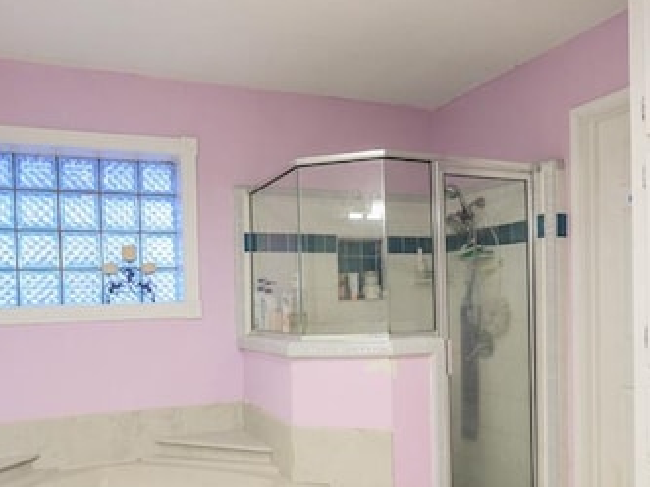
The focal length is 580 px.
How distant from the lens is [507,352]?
2.79 m

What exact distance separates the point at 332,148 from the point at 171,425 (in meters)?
1.77

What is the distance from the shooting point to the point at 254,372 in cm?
290

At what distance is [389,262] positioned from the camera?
102 inches

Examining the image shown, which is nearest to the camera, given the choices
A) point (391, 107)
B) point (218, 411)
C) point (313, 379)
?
point (313, 379)

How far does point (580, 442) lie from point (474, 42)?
1.87 meters

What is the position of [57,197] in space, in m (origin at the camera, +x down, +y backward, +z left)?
(-0.22, -2.96, 1.33)

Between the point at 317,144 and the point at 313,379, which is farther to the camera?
the point at 317,144

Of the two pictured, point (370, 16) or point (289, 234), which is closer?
point (370, 16)

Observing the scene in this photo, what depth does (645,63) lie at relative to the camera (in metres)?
1.68

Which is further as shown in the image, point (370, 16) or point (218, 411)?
point (218, 411)

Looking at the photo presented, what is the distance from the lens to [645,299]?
1645 millimetres

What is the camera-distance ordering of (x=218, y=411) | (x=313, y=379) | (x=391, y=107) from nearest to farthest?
(x=313, y=379) < (x=218, y=411) < (x=391, y=107)

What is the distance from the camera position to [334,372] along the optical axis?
2.37m

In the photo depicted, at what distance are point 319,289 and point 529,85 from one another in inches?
55.9

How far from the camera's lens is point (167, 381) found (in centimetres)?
293

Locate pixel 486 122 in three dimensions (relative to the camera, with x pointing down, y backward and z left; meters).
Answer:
(-0.63, -3.22, -0.87)

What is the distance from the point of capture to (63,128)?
287 centimetres

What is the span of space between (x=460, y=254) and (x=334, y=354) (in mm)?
781

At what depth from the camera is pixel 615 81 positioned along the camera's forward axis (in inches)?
96.8

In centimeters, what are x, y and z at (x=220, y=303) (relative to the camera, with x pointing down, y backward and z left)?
(33, -308, 55)

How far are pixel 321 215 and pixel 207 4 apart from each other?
1.06 meters

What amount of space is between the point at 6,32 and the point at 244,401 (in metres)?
1.98
